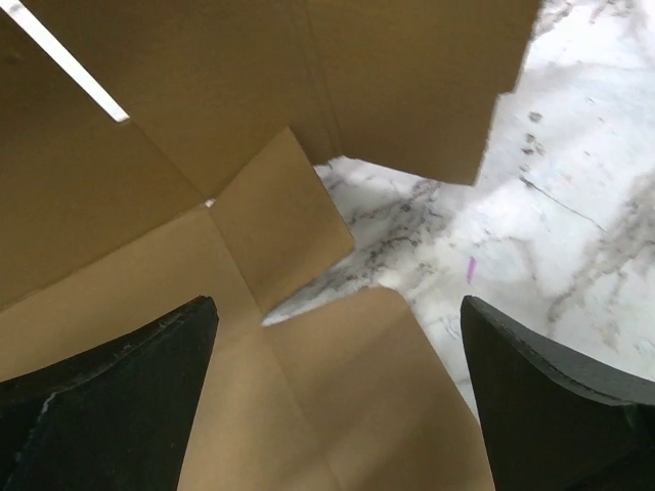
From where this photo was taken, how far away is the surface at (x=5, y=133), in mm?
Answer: 130 mm
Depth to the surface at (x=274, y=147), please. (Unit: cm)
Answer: 18.5 cm
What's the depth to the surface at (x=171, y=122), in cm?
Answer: 15.7 cm
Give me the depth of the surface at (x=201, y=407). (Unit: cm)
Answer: 18.3 cm
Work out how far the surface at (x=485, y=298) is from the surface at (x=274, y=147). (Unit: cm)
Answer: 10.9 cm
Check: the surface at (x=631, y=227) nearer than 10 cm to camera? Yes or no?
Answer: no
